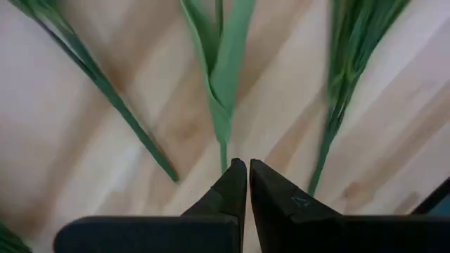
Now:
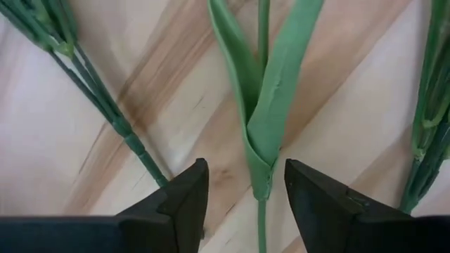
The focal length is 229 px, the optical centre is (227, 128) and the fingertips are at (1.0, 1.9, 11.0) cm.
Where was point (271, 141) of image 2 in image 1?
[228, 91]
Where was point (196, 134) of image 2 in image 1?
[168, 93]
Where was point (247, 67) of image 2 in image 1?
[208, 36]
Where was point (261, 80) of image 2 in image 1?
[219, 45]
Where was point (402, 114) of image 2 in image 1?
[320, 76]
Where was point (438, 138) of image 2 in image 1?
[343, 89]
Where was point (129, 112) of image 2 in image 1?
[111, 76]
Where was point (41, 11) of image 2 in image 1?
out of view
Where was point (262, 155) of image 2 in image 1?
[221, 103]
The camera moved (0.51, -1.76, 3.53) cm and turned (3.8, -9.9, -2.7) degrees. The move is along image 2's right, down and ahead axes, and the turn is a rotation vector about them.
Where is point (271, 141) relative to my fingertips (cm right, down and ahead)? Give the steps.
In image 1: (228, 91)
Lens distortion: small
Without the rotation = (228, 91) rotated by (-3.8, 9.9, 2.7) degrees = (269, 107)
Disparity in y = 107 - 141 = -34 px
Pixels from centre = 107 - 128 = -21 px
Depth = (focal length * move down - pixels from centre * move ahead) / disparity = (229 * (-1.76) - (-21) * 3.53) / (-34) = (-403.04 - (-74.13)) / (-34) = -328.91 / (-34) = 9.7 cm
Right of the camera = (x - centre x) * depth / focal length = (271 - 227) * 9.7 / 229 = 1.9 cm
Down from the camera = (y - centre y) * depth / focal length = (141 - 128) * 9.7 / 229 = 0.6 cm
Offset = (right, down, depth) - fingertips = (1.9, 0.6, 9.7) - (1.0, 1.9, 11.0) = (0.9, -1.3, -1.3) cm
If I closed now, would that point be between the fingertips? maybe
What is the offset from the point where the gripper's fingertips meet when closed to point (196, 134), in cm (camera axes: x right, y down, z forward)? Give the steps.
In image 1: (168, 93)
Lens distortion: small
Without the rotation = (168, 93) rotated by (-3.8, 9.9, 2.7) degrees = (210, 107)
Disparity in y = 107 - 134 = -27 px
Pixels from centre = 107 - 128 = -21 px
Depth = (focal length * move down - pixels from centre * move ahead) / disparity = (229 * (-1.76) - (-21) * 3.53) / (-27) = (-403.04 - (-74.13)) / (-27) = -328.91 / (-27) = 12.2 cm
Right of the camera = (x - centre x) * depth / focal length = (196 - 227) * 12.2 / 229 = -1.7 cm
Down from the camera = (y - centre y) * depth / focal length = (134 - 128) * 12.2 / 229 = 0.3 cm
Offset = (right, down, depth) - fingertips = (-1.7, 0.3, 12.2) - (1.0, 1.9, 11.0) = (-2.7, -1.6, 1.2) cm
If I closed now, would that point be between the fingertips? no
